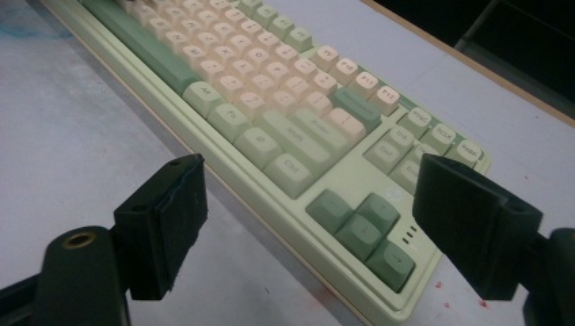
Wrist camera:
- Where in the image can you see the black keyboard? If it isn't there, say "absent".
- absent
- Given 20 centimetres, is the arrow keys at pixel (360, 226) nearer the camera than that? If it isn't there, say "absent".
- yep
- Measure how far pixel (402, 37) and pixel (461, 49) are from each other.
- 133.2 centimetres
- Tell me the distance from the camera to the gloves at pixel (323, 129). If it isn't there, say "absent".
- absent
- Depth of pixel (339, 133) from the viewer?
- 18.6 centimetres
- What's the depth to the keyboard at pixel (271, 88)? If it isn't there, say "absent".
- 19.2 centimetres
